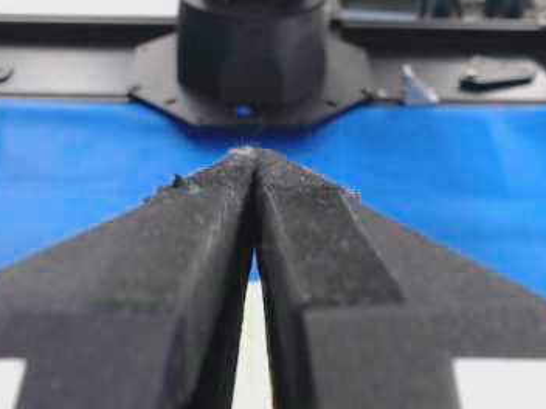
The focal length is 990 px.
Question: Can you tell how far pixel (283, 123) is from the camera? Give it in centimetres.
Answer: 73.5 centimetres

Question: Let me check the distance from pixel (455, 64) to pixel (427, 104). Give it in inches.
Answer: 3.7 inches

